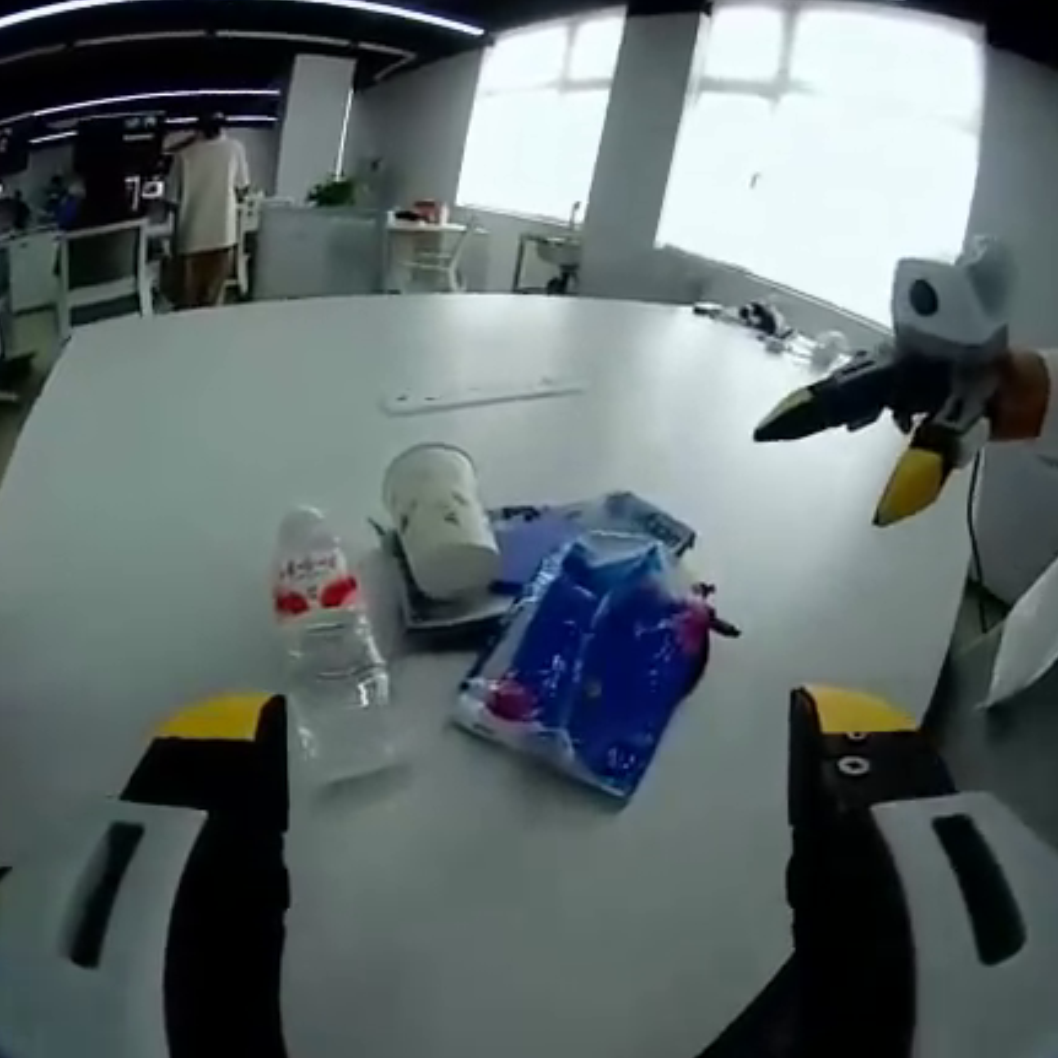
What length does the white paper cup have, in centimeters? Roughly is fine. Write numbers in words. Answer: Ten centimetres.
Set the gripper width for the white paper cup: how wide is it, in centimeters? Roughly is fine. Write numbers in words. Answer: Five centimetres.
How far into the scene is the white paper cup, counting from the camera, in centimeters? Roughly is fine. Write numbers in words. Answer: Thirty-one centimetres.
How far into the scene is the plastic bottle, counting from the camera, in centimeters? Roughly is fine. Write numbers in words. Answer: Twenty-one centimetres.
